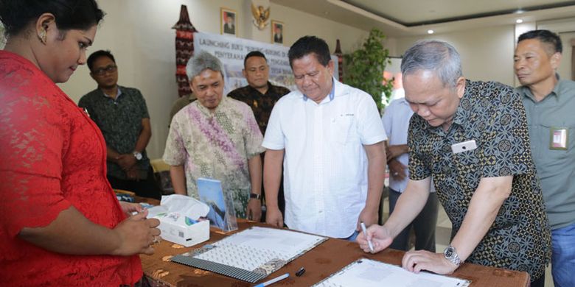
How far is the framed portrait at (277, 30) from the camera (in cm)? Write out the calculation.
Edge pixels: (277, 20), (277, 44)
True size ≈ 34.8 cm
Size in the image = 44 − 20 = 24 px
Focal length ≈ 410 px
Depth = focal length × true size ÷ size in the image = 410 × 34.8 ÷ 24 = 594.5 cm
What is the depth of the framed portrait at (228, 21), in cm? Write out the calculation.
Edge pixels: (227, 8), (227, 34)
True size ≈ 34.0 cm
Size in the image = 34 − 8 = 26 px
Depth = focal length × true size ÷ size in the image = 410 × 34.0 ÷ 26 = 536.2 cm
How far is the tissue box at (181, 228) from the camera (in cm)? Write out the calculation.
Edge pixels: (152, 216), (210, 227)
True size ≈ 22.5 cm
Size in the image = √((210 − 152)² + (227 − 216)²) = 59 px
Depth = focal length × true size ÷ size in the image = 410 × 22.5 ÷ 59 = 156.4 cm
